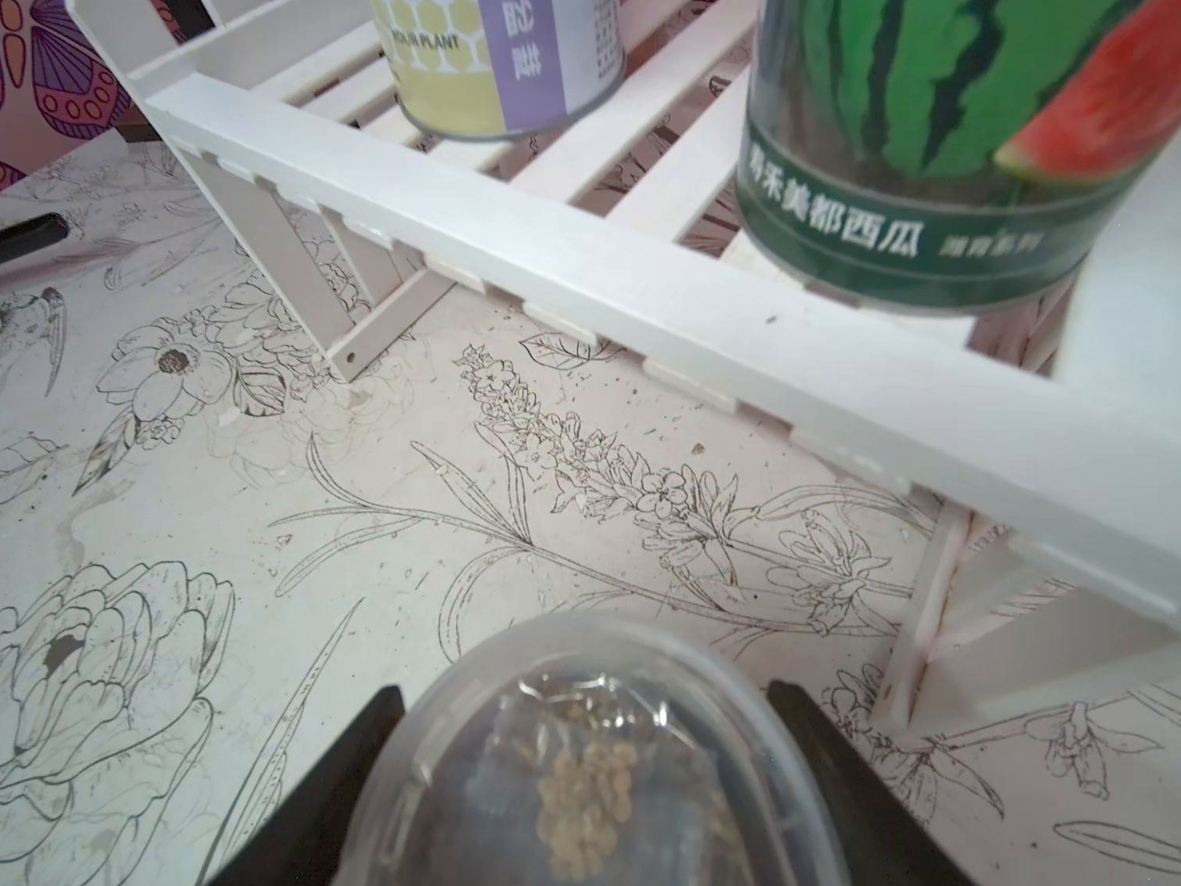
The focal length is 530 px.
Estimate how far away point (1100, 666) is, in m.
0.09
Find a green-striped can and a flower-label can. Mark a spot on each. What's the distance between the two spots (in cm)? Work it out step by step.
Green-striped can: pixel (969, 95), depth: about 7.3 cm
Flower-label can: pixel (500, 29), depth: about 13.3 cm
Offset in the image plane: about 9.0 cm
Depth offset = 13.3 - 7.3 = 6.0 cm
Straight-line distance = sqrt(offset in the image plane^2 + depth offset^2) = sqrt(9.0^2 + 6.0^2) = 10.8 cm
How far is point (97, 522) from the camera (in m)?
0.26
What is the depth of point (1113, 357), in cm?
9.2
